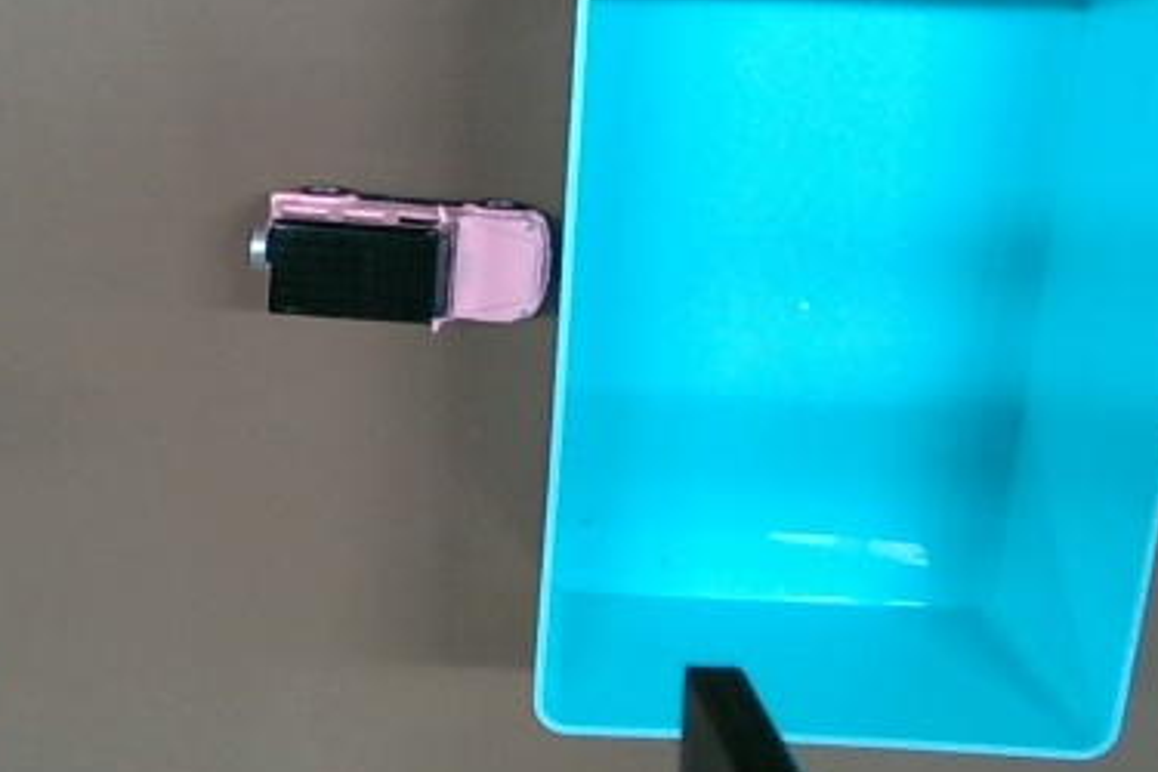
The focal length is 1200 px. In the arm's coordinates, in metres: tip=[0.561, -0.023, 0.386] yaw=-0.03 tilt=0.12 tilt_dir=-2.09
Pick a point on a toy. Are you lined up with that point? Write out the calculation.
Toy: at (393, 260)
Spot straight below the gripper: (431, 218)
Error right in the picture ≈ -0.015 m
Error up in the picture ≈ -0.017 m
Picture right, in the arm's axes = (cos(yaw), sin(yaw)) = (cos(-0.03), sin(-0.03)) = (1.000, -0.030)
Picture up, in the arm's axes = (-sin(yaw), cos(yaw)) = (0.030, 1.000)
Move = error right × picture right + error up × picture up = -0.015 × (1.000, -0.030) + (-0.017) × (0.030, 1.000) = (-0.016, -0.017) m
Goal = tip + move = (0.561, -0.023) + (-0.016, -0.017) = (0.545, -0.040) m
Distance to move = √((-0.016)² + (-0.017)²) = 0.023 m
Lined up (within 0.02 m)? 0.023 ≥ 0.02, so no
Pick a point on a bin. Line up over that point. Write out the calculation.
Bin: at (1156, 310)
Spot straight below the gripper: (431, 218)
Error right in the picture ≈ 0.272 m
Error up in the picture ≈ -0.026 m
Picture right, in the arm's axes = (cos(yaw), sin(yaw)) = (cos(-0.03), sin(-0.03)) = (1.000, -0.030)
Picture up, in the arm's axes = (-sin(yaw), cos(yaw)) = (0.030, 1.000)
Move = error right × picture right + error up × picture up = 0.272 × (1.000, -0.030) + (-0.026) × (0.030, 1.000) = (0.271, -0.034) m
Goal = tip + move = (0.561, -0.023) + (0.271, -0.034) = (0.832, -0.057) m
Distance to move = √(0.271² + (-0.034)²) = 0.273 m
Already lined up (within 0.02 m)? 0.273 ≥ 0.02, so no
